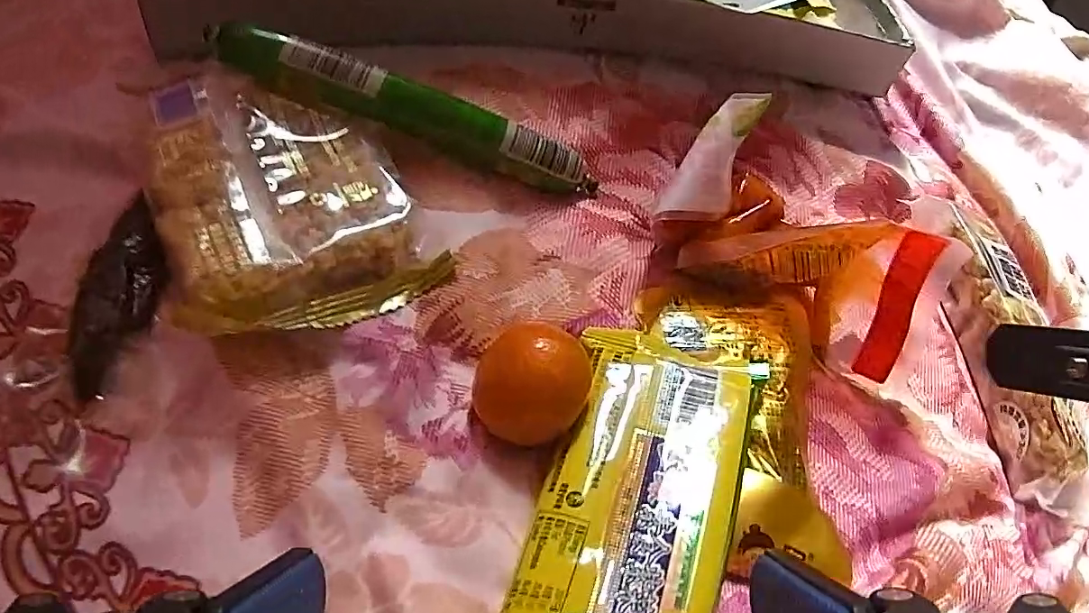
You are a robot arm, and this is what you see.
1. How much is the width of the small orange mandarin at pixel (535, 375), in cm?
3.0 cm
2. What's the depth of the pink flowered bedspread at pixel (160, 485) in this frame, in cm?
15.8 cm
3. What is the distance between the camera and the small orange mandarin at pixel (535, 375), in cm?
17.2 cm
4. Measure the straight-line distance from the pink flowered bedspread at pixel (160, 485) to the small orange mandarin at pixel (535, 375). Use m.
0.106 m
